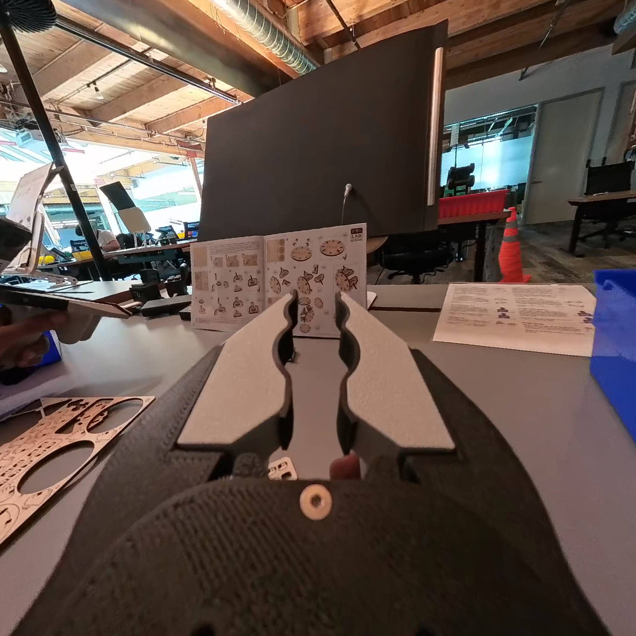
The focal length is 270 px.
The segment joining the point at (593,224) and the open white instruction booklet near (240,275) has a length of 5.8 meters.
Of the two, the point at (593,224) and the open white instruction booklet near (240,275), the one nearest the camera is the open white instruction booklet near (240,275).
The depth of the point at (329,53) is 4.3 meters.
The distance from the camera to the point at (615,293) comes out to 0.2 meters.
